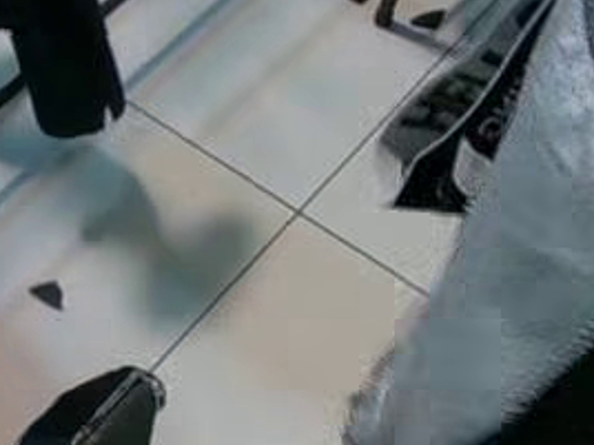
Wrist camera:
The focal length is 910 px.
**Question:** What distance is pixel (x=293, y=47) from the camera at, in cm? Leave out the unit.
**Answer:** 108.9

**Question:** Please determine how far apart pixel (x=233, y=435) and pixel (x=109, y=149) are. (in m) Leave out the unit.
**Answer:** 0.370

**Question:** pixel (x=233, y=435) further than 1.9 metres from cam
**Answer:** no

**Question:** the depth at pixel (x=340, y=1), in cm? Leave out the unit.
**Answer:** 112.3

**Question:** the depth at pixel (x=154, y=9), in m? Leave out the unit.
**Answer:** 1.141

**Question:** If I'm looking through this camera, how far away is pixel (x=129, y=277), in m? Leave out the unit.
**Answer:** 0.937

